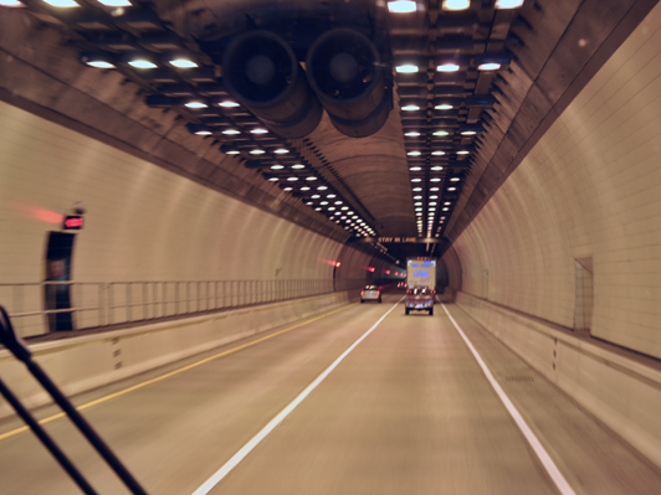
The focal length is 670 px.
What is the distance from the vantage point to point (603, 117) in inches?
438

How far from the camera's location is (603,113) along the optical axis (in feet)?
36.4

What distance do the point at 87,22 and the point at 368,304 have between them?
49517 mm

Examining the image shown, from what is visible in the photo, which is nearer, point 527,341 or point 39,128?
point 39,128

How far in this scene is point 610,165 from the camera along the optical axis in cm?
1178

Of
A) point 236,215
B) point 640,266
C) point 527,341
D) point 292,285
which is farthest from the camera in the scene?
point 292,285

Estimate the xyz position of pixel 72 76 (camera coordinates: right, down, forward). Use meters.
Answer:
(-5.40, -3.59, 14.11)

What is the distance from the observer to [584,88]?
1130 centimetres

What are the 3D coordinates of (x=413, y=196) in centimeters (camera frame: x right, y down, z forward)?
(450, -277, 3626)

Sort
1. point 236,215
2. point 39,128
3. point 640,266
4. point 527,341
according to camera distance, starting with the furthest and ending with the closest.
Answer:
point 236,215 → point 527,341 → point 39,128 → point 640,266

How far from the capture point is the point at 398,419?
33.3 ft

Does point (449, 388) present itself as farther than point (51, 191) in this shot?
No

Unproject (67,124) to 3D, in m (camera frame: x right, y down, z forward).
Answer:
(-5.99, -2.80, 15.35)

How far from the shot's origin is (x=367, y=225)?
179ft

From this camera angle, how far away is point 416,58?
12.6 meters

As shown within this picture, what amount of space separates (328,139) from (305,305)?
1724 cm

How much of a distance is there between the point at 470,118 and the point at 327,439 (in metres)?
11.9

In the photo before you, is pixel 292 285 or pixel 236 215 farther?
pixel 292 285

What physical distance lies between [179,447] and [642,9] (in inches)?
315

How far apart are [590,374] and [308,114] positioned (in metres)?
6.99

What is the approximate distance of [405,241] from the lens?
59.0 metres

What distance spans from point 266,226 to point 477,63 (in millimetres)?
23510

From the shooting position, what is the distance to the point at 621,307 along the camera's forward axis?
12909mm
